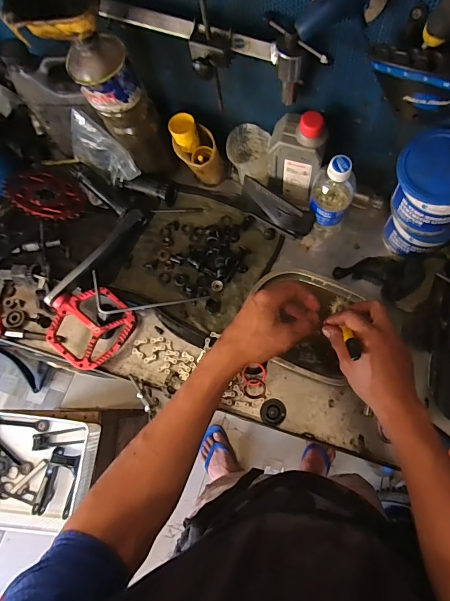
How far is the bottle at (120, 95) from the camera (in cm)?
54.7
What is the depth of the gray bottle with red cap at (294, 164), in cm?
56.3
